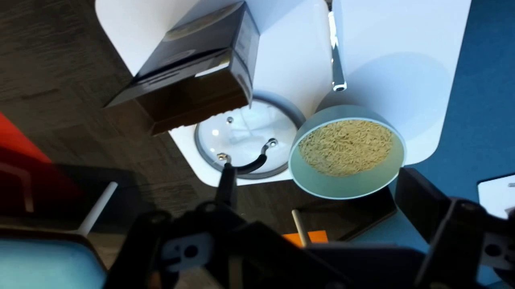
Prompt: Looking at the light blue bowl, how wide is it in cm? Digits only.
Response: 15.0

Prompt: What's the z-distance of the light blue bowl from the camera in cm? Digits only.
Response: 44.0

